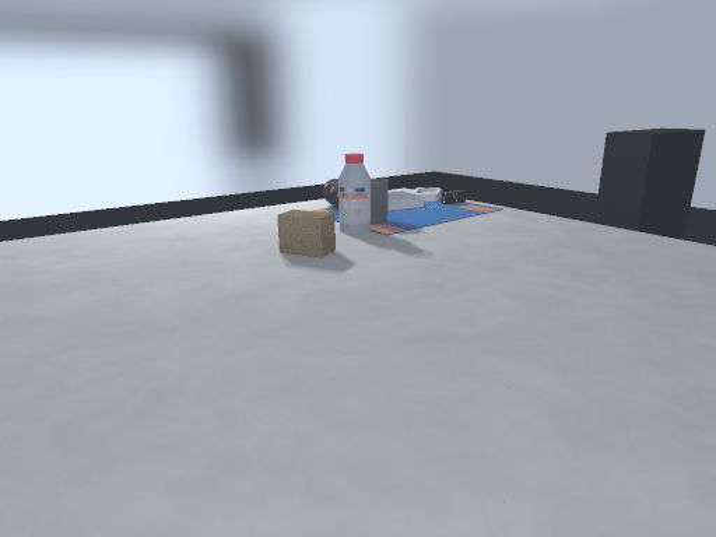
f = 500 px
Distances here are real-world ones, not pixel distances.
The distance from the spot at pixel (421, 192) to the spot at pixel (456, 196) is 11.6 cm.
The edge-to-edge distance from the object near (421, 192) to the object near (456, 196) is 3.1 cm.
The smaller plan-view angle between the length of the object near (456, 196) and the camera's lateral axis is 33°.
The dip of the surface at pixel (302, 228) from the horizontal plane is 90°.
